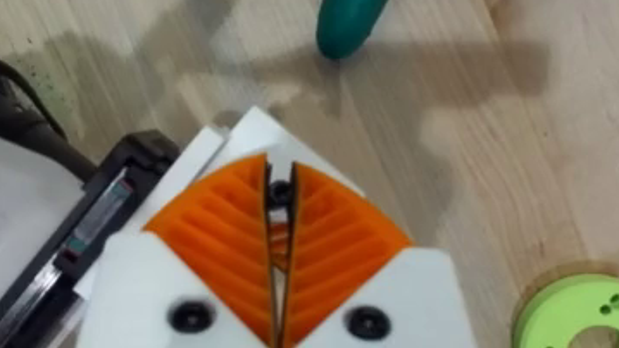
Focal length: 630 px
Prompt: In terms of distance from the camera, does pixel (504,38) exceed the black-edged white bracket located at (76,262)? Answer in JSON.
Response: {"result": true}

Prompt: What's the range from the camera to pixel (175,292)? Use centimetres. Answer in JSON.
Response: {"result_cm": 12}

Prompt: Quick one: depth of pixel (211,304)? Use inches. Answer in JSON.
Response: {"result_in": 5}

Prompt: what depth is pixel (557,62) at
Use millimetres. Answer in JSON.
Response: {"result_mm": 374}

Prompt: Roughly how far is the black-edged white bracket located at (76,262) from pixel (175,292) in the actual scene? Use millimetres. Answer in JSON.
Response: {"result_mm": 103}

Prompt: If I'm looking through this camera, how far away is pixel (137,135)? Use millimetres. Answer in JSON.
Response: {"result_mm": 215}

